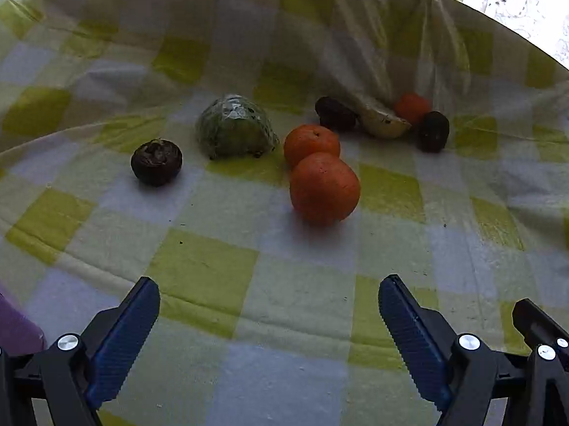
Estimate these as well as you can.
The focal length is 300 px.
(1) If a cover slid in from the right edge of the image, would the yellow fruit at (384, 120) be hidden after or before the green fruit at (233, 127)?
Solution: before
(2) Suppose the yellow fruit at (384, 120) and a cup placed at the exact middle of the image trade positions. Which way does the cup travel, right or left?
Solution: right
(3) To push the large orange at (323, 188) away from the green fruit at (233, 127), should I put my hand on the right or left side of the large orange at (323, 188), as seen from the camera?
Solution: left
